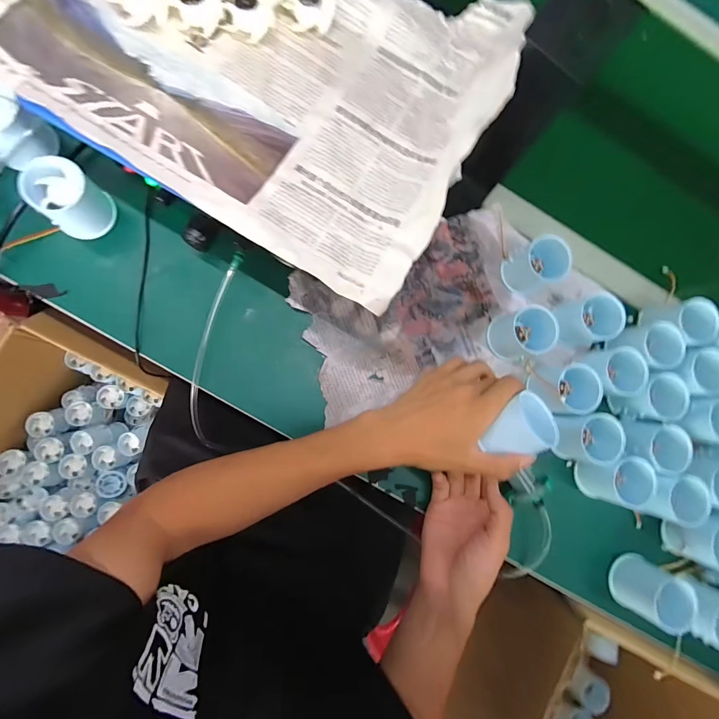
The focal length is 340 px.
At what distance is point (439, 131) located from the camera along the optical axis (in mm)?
315

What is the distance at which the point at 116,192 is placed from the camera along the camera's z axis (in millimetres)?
347

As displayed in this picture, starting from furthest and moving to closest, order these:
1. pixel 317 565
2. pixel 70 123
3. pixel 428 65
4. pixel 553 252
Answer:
pixel 317 565
pixel 553 252
pixel 428 65
pixel 70 123

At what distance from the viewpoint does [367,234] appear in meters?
0.297

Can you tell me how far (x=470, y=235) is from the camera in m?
0.397

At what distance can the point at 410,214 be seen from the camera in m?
0.301

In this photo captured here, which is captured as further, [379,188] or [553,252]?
[553,252]

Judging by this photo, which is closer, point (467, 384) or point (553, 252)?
point (467, 384)

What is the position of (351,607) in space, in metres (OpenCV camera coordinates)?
(-0.010, 0.323, 0.451)

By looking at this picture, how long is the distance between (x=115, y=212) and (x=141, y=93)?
11.9 centimetres

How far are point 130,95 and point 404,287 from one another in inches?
11.64

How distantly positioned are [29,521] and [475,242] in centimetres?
99.5

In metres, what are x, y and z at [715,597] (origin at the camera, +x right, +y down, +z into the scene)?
(0.375, 0.250, 0.370)

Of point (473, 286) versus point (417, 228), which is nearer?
point (417, 228)

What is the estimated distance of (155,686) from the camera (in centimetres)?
21.0

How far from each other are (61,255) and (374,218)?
0.315 m

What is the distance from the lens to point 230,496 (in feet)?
1.034

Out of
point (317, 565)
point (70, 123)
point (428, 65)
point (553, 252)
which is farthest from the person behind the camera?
point (317, 565)

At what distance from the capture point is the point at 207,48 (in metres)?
0.298

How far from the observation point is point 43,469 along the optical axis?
2.411 feet

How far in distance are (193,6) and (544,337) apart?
450 millimetres

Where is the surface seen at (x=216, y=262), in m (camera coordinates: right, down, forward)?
(-0.158, -0.108, 0.377)

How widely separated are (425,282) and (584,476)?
0.928 ft
